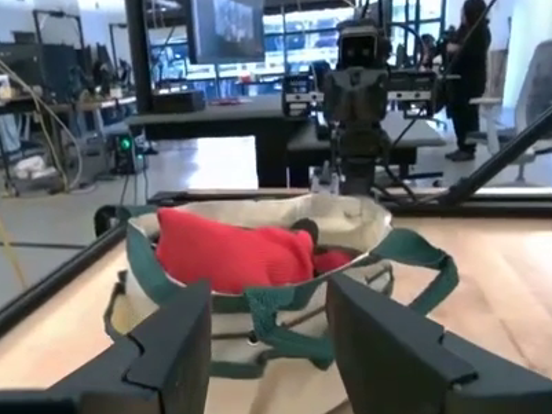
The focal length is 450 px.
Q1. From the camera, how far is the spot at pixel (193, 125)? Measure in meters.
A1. Its depth is about 1.150 m.

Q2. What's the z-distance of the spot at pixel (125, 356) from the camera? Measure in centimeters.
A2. 6.4 cm from the camera.

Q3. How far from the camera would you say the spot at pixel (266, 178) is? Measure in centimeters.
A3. It's 115.2 cm away.

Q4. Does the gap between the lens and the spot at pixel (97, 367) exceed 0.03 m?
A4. yes

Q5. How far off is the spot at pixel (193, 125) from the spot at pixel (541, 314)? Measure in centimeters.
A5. About 89.5 cm, straight-line.

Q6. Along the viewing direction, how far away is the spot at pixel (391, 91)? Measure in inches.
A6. It's about 22.4 in away.

